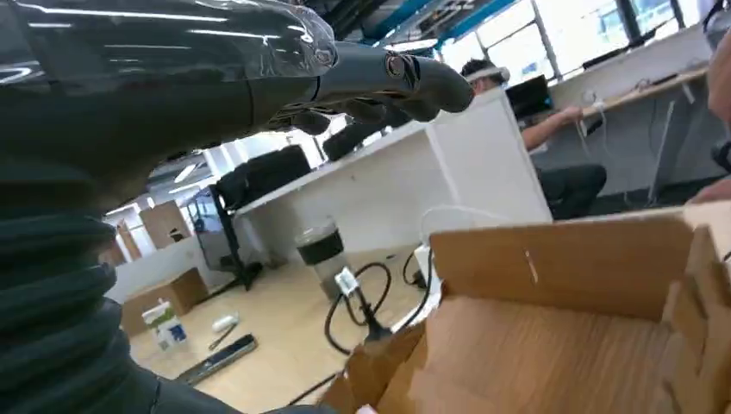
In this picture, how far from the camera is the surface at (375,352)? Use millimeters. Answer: Around 304 millimeters.
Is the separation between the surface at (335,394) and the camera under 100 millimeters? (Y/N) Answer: N
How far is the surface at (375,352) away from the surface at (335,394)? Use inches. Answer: About 1.8 inches apart.
